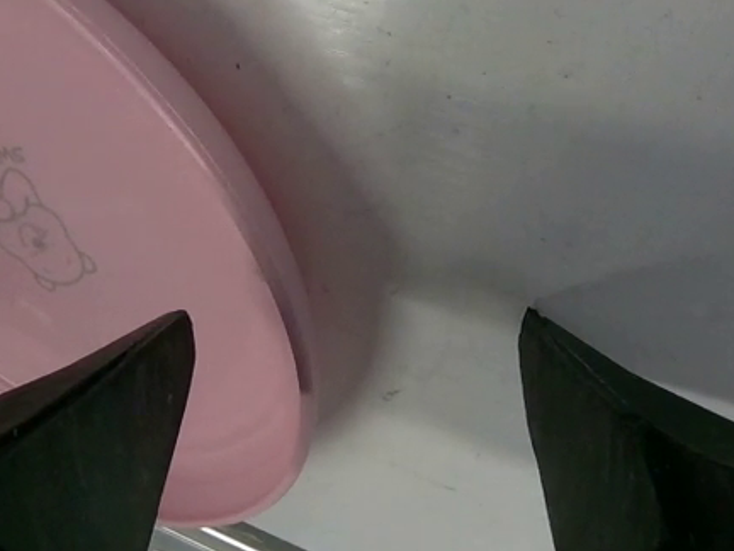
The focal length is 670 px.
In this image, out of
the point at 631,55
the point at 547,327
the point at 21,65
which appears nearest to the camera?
the point at 631,55

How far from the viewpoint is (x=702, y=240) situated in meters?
0.122

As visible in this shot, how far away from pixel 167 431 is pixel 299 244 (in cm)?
5.2

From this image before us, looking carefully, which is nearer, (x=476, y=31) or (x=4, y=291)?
(x=476, y=31)

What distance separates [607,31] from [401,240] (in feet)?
0.202

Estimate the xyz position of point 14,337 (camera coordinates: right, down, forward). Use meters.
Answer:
(-0.125, 0.022, 0.237)

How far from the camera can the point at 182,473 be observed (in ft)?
0.736

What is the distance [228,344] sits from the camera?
0.194m

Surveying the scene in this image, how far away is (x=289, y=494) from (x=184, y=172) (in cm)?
12.8

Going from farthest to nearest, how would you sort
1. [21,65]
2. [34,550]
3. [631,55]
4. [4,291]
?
[4,291], [21,65], [631,55], [34,550]

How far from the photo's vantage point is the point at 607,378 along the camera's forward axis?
0.103 meters

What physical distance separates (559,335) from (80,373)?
84 mm

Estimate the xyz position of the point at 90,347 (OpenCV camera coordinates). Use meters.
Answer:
(-0.092, 0.024, 0.224)

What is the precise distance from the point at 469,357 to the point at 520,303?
0.023 metres

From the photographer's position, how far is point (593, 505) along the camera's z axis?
9.7 cm

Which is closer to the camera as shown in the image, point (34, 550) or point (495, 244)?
point (34, 550)

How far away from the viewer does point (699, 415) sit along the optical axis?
0.089m

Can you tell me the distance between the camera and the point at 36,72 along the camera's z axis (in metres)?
0.157

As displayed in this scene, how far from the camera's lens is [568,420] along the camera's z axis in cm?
10.9

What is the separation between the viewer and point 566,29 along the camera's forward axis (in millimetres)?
108

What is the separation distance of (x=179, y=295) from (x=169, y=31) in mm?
78

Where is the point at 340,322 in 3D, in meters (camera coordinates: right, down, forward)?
(-0.007, 0.012, 0.172)

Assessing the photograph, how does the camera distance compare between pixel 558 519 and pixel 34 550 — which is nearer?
pixel 34 550
